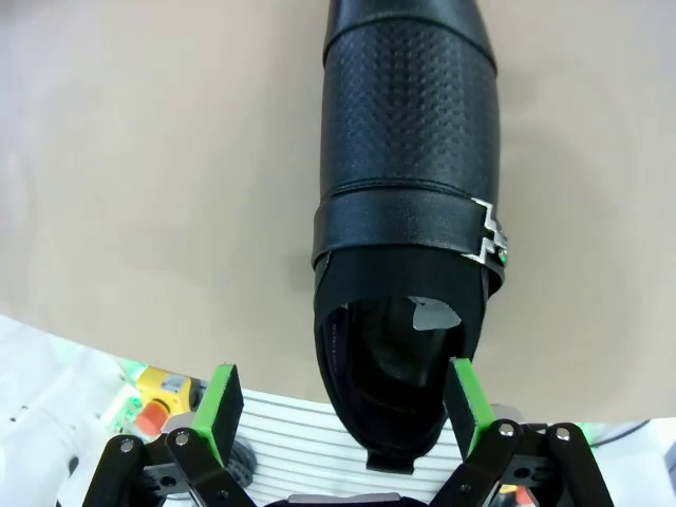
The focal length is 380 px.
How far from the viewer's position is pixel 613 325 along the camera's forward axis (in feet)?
0.725

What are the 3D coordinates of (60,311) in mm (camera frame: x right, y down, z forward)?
(-280, 51, 314)

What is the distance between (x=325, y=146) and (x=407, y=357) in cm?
10.1

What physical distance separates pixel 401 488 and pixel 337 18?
0.604m

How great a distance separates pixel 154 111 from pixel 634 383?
41.4 centimetres

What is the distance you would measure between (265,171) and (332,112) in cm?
8.0

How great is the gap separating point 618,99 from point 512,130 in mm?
73

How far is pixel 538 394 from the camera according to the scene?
25.4 centimetres

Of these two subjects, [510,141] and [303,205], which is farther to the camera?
[303,205]

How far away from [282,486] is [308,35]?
63.8cm

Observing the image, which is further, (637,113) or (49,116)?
(49,116)

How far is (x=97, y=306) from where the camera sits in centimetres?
29.8

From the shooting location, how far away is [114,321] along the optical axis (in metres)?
0.301

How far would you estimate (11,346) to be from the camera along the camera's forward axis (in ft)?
1.404

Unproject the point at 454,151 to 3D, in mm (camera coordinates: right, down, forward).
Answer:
(45, -42, 139)

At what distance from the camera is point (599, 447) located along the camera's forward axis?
0.393m

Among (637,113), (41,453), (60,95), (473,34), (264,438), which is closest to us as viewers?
(473,34)

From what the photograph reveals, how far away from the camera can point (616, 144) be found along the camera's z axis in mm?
176

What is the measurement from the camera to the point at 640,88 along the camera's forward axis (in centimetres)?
15.8

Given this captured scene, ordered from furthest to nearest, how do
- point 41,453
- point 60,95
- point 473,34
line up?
point 41,453 → point 60,95 → point 473,34

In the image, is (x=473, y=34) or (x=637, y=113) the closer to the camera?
(x=473, y=34)

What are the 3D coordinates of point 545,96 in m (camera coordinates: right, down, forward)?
(0.114, -0.091, 0.176)

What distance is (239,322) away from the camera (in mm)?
272
